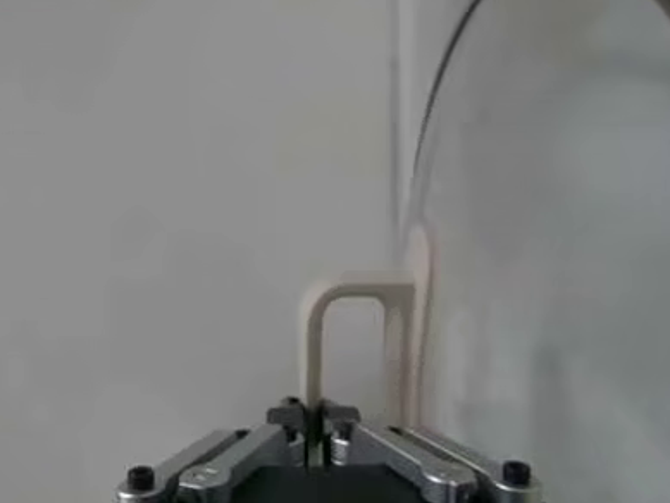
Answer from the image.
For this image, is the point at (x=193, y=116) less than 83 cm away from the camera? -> yes
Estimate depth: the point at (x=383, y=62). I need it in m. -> In this image, the depth of the point at (x=383, y=62) is roughly 0.586 m.
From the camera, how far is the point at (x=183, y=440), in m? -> From where the picture was taken, the point at (x=183, y=440) is about 0.674 m away.
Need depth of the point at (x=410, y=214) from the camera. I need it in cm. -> In this image, the depth of the point at (x=410, y=214) is roughly 55.6 cm.
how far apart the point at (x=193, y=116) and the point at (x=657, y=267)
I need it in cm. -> The actual distance between the point at (x=193, y=116) and the point at (x=657, y=267) is close to 49.9 cm.
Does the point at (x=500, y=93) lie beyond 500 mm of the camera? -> no
